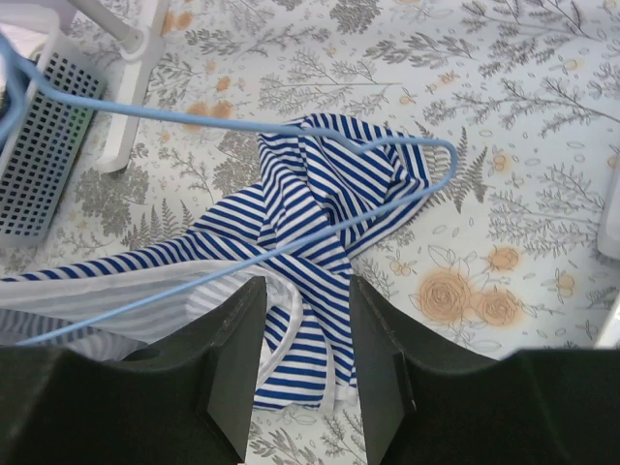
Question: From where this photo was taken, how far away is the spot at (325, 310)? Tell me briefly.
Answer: 0.316 m from the camera.

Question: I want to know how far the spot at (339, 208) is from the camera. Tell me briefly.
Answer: 0.326 m from the camera.

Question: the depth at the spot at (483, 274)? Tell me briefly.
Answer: It's 0.307 m away.

